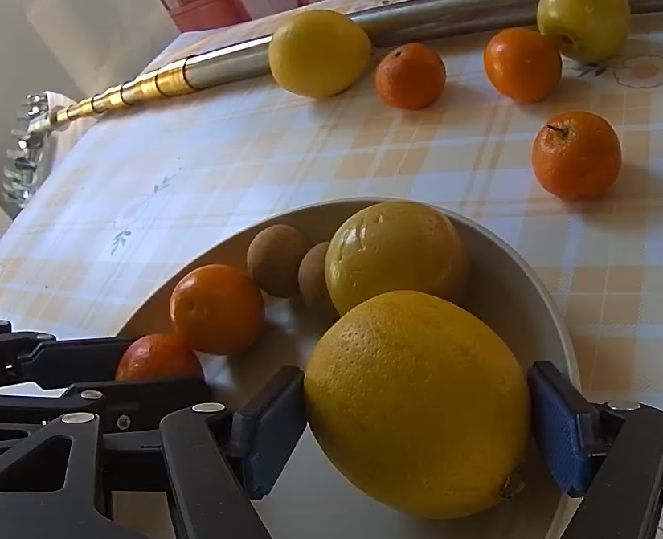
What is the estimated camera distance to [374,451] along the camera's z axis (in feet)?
0.384

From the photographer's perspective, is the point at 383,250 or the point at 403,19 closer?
the point at 383,250

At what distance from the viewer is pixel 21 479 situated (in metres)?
0.073

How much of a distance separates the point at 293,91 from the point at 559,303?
0.226 m

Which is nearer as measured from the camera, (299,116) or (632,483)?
(632,483)

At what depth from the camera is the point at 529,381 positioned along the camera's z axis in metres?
0.123

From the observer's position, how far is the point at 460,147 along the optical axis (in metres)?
0.274

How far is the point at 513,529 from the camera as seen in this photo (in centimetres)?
12.8

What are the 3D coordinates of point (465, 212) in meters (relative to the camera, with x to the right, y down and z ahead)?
(0.055, -0.024, 0.245)

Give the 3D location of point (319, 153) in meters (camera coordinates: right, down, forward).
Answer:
(-0.007, -0.063, 0.327)

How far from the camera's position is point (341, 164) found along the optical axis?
0.310 meters

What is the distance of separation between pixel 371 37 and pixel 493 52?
0.396 feet

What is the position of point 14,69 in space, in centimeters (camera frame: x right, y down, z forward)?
(-76.1, -45.1, 122.3)

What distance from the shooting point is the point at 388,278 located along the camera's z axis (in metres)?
0.179

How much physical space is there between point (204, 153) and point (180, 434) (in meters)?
0.326

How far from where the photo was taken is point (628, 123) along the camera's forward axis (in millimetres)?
232

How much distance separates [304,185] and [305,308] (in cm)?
9.7

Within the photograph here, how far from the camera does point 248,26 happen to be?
56.8 cm

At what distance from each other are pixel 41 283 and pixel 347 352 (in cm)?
33.9

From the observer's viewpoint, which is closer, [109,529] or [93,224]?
[109,529]

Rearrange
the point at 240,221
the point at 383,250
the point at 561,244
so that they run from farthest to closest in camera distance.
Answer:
the point at 240,221 → the point at 561,244 → the point at 383,250

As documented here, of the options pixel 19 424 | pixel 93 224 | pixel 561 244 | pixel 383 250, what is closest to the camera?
pixel 19 424

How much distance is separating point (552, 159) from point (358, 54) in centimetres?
17.3
